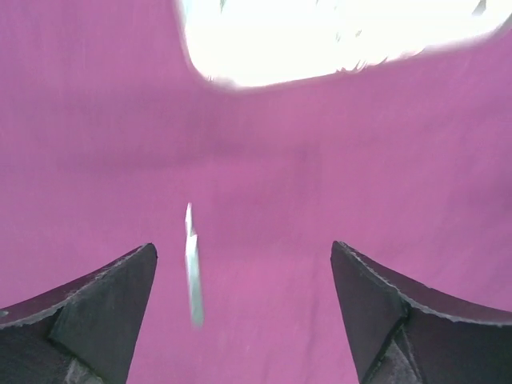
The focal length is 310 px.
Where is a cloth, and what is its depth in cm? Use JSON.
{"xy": [320, 185], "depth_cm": 26.7}
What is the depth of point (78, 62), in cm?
22.1
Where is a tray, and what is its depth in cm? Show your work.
Location: (336, 36)
Edges: (186, 43), (470, 43)
Span in pixels = 470 - 186 = 284 px
True span ≈ 21.3 cm
Distance = focal length · true span / span in pixels = 310 · 21.3 / 284 = 23.2 cm
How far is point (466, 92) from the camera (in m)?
0.25
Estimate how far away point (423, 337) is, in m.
0.07
